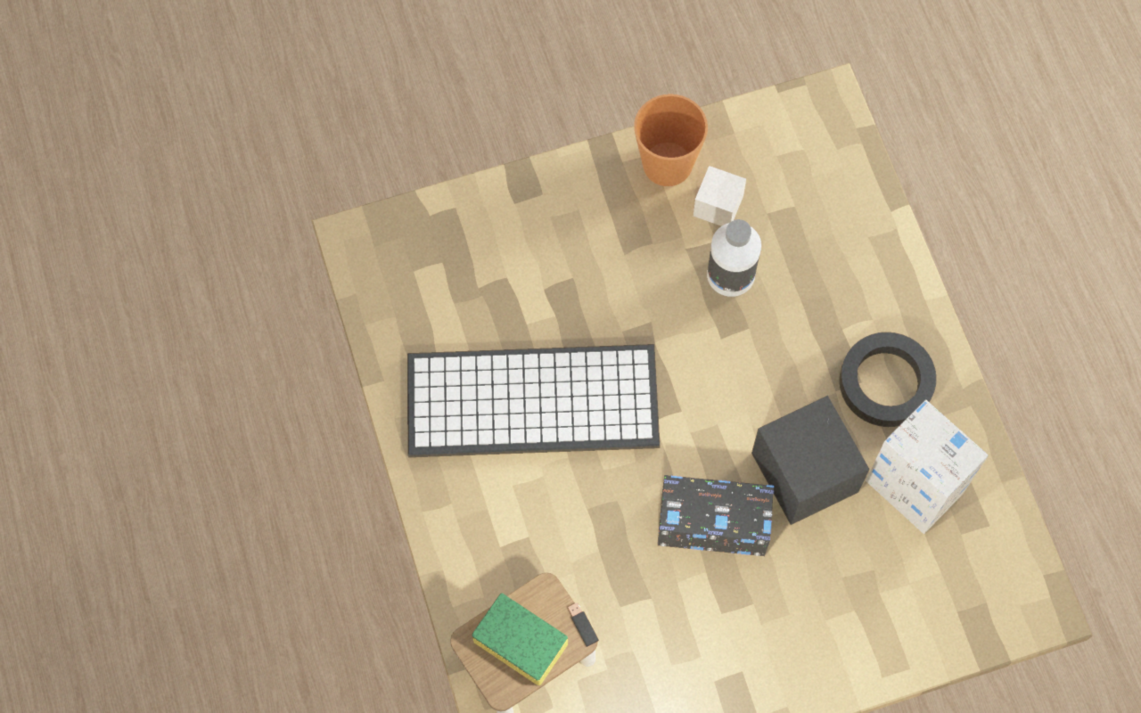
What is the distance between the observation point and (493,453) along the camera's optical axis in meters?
2.21

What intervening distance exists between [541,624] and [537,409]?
0.30m

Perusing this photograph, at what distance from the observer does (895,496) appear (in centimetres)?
216.1

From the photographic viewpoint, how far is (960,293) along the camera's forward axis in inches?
125.41

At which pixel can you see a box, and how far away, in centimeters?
[809, 460], 211.1 centimeters

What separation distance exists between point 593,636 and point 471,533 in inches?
8.79

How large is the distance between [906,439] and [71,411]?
1619 mm

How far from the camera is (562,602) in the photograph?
6.777 ft

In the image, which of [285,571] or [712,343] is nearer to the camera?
[712,343]

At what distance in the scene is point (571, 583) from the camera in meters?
2.16

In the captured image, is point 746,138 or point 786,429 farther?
point 746,138

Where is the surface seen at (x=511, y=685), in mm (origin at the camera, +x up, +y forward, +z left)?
(-362, 2034, 65)

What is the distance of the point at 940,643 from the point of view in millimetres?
2132

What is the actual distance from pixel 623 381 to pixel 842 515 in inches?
12.01

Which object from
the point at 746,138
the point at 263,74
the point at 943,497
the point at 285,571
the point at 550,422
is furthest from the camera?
the point at 263,74

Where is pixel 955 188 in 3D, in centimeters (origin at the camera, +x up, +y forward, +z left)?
(29.5, 325.5, -67.6)

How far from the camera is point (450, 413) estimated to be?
2.22 m

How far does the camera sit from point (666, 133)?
233.9cm
